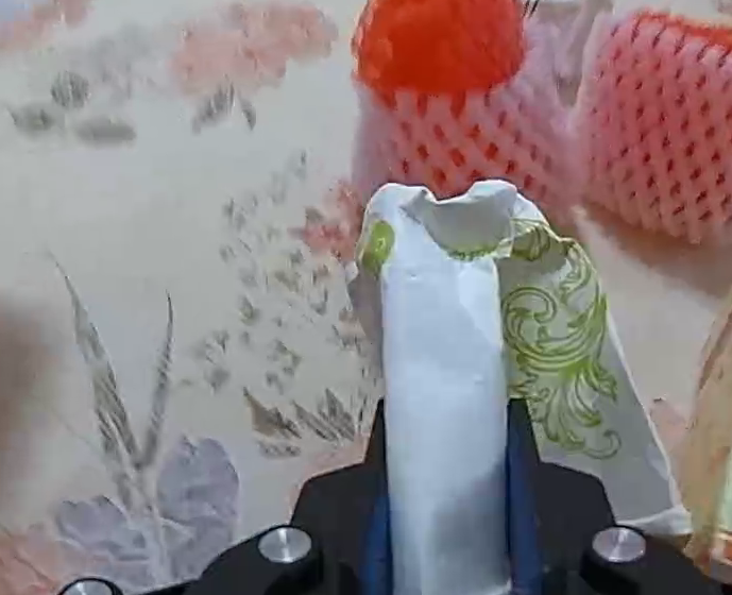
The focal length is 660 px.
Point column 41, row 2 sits 419 mm from the camera.
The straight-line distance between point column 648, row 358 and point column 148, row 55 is 302 mm.
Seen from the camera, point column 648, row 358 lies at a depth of 188 mm.
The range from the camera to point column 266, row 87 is 305 mm.
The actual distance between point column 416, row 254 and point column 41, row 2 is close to 445 mm.
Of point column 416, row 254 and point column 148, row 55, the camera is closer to point column 416, row 254.
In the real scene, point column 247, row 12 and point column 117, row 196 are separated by 184 mm, point to point.
